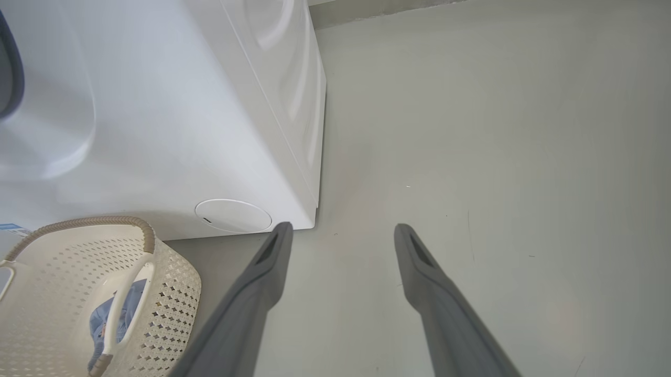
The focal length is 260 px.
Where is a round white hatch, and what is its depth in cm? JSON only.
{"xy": [233, 215], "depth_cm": 36.6}
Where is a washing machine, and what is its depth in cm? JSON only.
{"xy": [158, 115], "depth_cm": 21.8}
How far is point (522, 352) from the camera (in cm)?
27.9
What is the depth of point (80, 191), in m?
0.316
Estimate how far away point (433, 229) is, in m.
0.382
